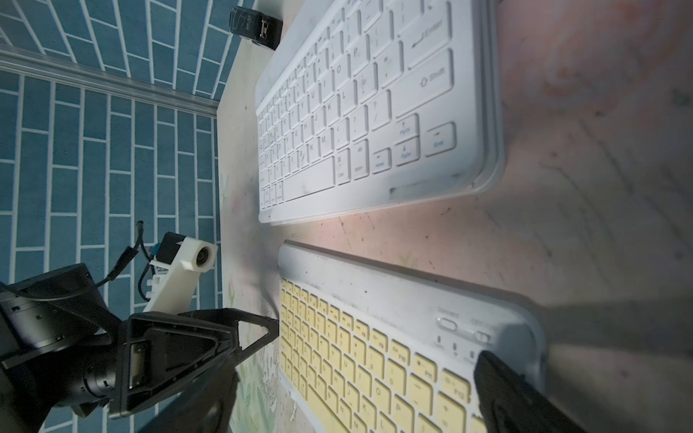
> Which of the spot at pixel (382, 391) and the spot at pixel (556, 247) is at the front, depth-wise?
spot at pixel (556, 247)
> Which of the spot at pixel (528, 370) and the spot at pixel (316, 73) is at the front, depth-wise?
spot at pixel (528, 370)
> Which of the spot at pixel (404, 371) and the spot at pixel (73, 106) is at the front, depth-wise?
spot at pixel (404, 371)
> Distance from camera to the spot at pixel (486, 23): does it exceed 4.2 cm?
yes
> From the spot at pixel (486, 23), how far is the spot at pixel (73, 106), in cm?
76.8
